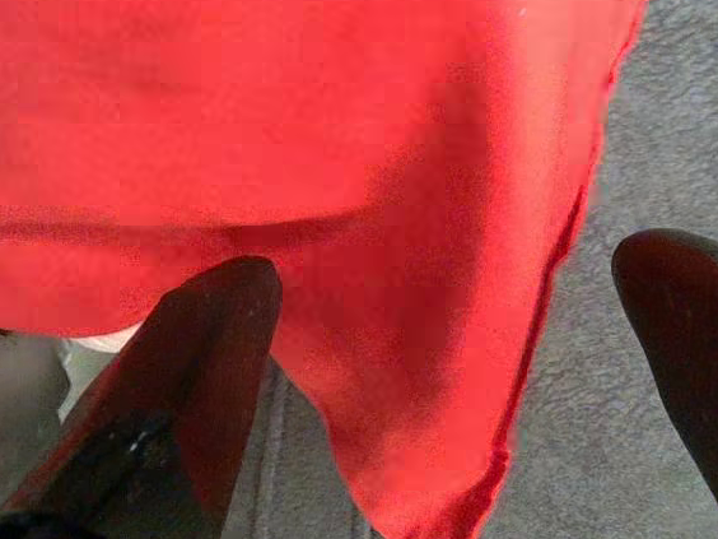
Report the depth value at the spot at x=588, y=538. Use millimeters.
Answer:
131 mm
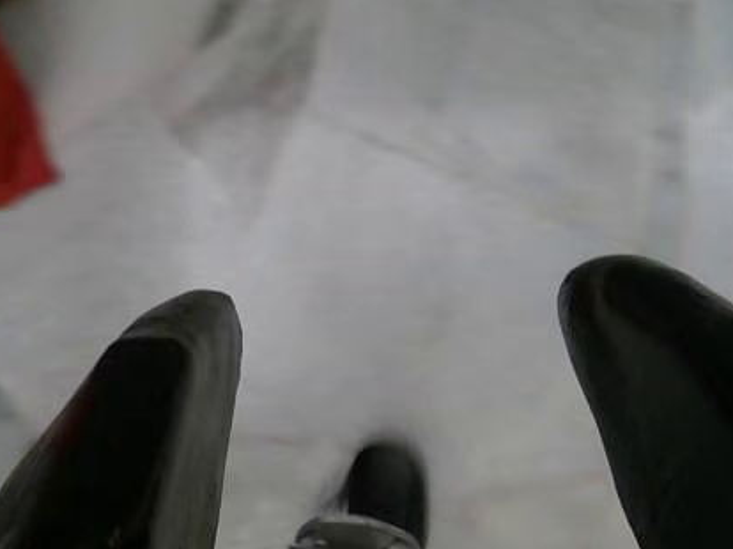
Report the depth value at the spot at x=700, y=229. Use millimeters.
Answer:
662 mm
